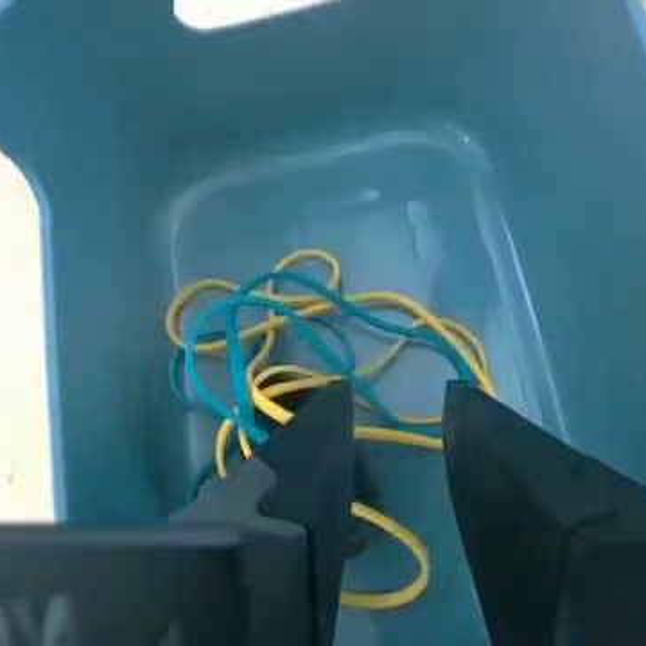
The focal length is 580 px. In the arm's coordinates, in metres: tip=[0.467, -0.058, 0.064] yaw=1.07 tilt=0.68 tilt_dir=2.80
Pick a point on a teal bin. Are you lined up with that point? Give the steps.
Teal bin: at (438, 137)
Spot straight below the gripper: (402, 454)
Offset right in the image: about 0.015 m
Offset up in the image: about 0.100 m
Image right, in the arm's axes = (cos(yaw), sin(yaw)) = (cos(1.07), sin(1.07)) = (0.480, 0.877)
Image up, in the arm's axes = (-sin(yaw), cos(yaw)) = (-0.877, 0.480)
Move = offset right * image right + offset up * image up = 0.015 * (0.480, 0.877) + 0.100 * (-0.877, 0.480) = (-0.081, 0.061) m
Goal = tip + move = (0.467, -0.058) + (-0.081, 0.061) = (0.386, 0.003) m
Length of the move = sqrt((-0.081)^2 + 0.061^2) = 0.101 m
Lined up (within 0.02 m)? 0.101 >= 0.02, so no
